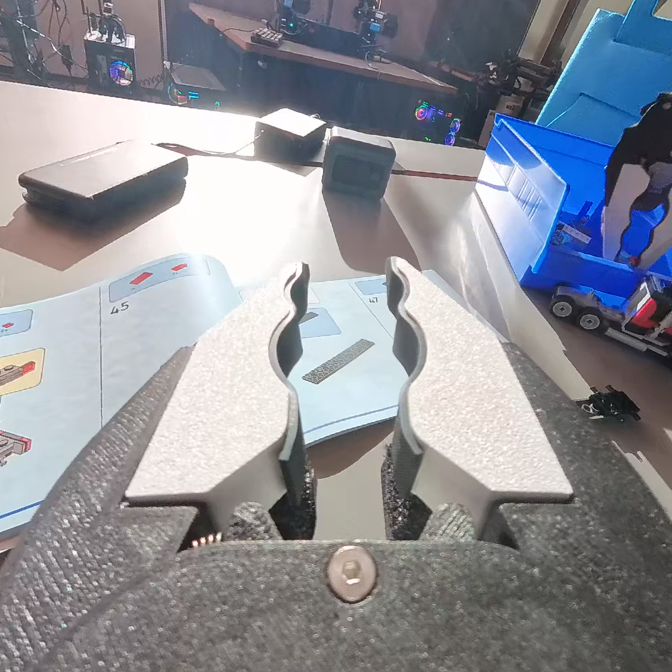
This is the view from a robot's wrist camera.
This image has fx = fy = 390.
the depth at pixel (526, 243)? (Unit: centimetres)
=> About 37.3 centimetres.
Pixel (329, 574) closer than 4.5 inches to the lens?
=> Yes
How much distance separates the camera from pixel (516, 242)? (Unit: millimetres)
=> Looks like 398 millimetres.
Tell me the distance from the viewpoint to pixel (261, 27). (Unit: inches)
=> I'd say 92.7 inches.
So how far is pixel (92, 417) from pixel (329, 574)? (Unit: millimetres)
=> 160 millimetres
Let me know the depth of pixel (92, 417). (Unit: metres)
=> Pixel (92, 417) sits about 0.176 metres away.
